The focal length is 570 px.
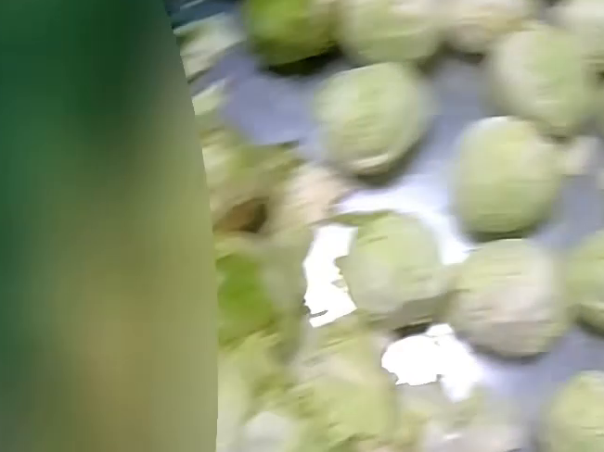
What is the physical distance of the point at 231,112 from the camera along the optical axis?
625 millimetres

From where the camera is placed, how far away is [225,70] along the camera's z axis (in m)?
0.657

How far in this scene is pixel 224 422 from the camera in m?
0.455

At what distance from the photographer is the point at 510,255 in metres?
0.451

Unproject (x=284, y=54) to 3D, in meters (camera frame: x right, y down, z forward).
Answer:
(-0.029, -0.181, 0.600)

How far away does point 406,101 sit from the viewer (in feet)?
1.790

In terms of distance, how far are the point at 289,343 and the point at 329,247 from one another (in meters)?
0.127

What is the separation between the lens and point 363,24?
22.17 inches

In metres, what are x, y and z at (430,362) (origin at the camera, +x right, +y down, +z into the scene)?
(0.121, 0.130, 0.526)

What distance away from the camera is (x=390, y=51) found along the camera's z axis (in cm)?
58.8

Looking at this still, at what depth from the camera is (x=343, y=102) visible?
0.527 metres

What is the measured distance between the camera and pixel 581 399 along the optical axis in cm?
40.3

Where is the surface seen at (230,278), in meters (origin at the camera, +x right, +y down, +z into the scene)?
(-0.062, 0.042, 0.483)

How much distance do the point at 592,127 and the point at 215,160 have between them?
1.225 ft
